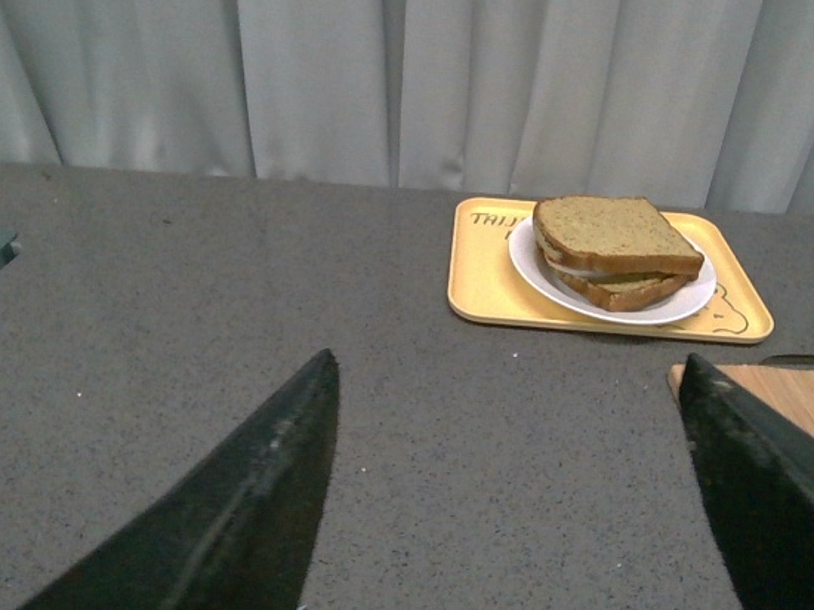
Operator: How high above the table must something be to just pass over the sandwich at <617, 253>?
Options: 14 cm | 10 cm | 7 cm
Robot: 7 cm
